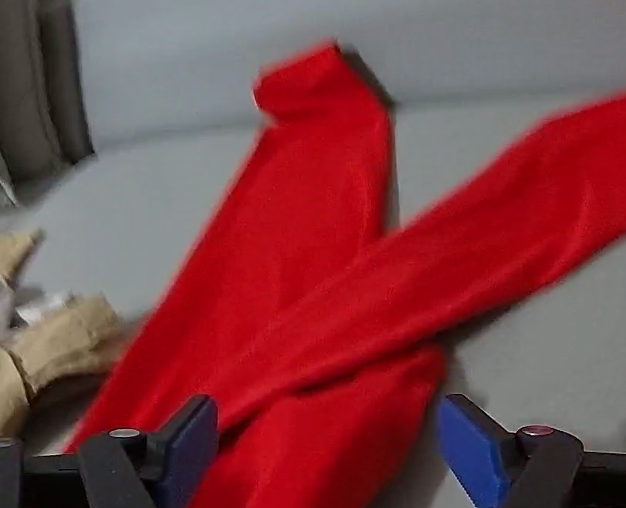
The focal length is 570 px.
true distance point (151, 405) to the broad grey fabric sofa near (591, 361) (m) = 0.243
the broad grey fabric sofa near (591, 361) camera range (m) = 0.254
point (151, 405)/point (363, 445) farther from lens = point (151, 405)
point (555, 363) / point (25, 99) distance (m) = 0.855
